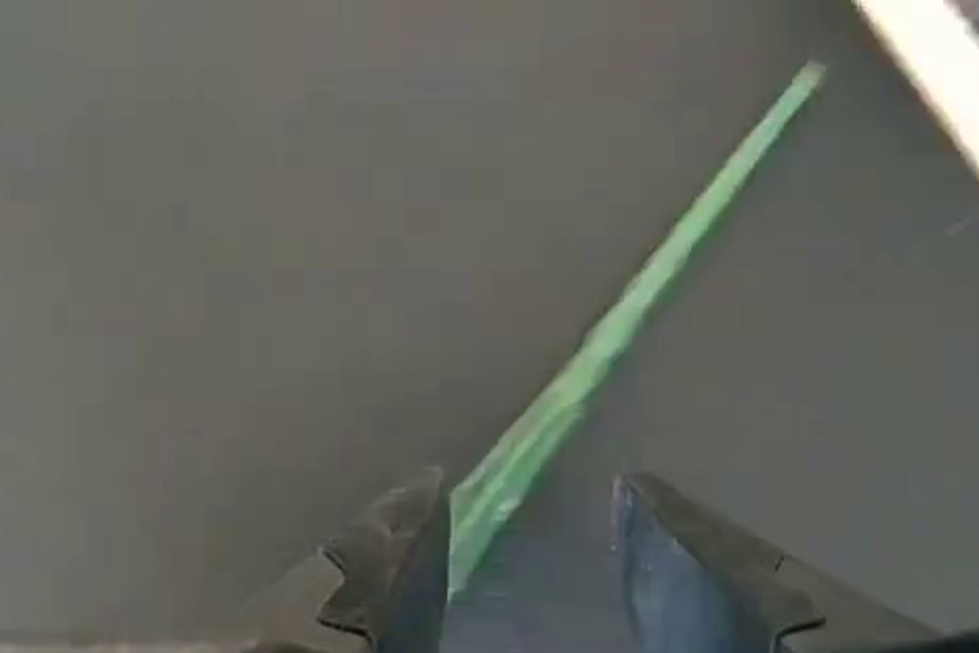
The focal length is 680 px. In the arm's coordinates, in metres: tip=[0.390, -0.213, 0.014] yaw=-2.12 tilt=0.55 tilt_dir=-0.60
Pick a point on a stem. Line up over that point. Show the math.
Stem: at (494, 473)
Spot straight below the gripper: (528, 505)
Offset right in the picture ≈ -0.006 m
Offset up in the picture ≈ 0.007 m
Picture right, in the arm's axes = (cos(yaw), sin(yaw)) = (cos(-2.12), sin(-2.12)) = (-0.522, -0.853)
Picture up, in the arm's axes = (-sin(yaw), cos(yaw)) = (0.853, -0.522)
Move = offset right × picture right + offset up × picture up = -0.006 × (-0.522, -0.853) + 0.007 × (0.853, -0.522) = (0.009, 0.001) m
New position = tip + move = (0.390, -0.213) + (0.009, 0.001) = (0.399, -0.212) m
Length of the move = √(0.009² + 0.001²) = 0.009 m
Lined up before moving (within 0.02 m)? 0.009 < 0.02, so yes
